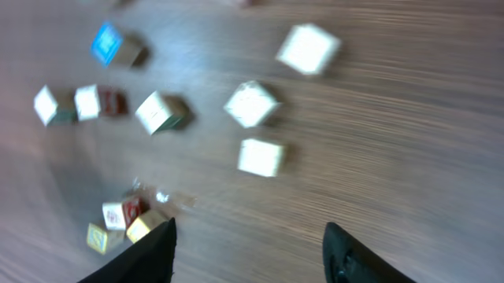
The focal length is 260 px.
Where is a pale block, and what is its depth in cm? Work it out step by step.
Location: (310, 46)
Opposite edges: (297, 70), (320, 29)
Apparent span = sqrt((320 - 297)^2 + (70 - 29)^2) = 47 px
Actual span: about 3.6 cm
Distance from the camera = focal length * actual span / apparent span = 260 * 3.6 / 47 = 19.9 cm
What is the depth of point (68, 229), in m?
0.365
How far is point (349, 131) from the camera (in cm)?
22.9
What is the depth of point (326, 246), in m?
0.090
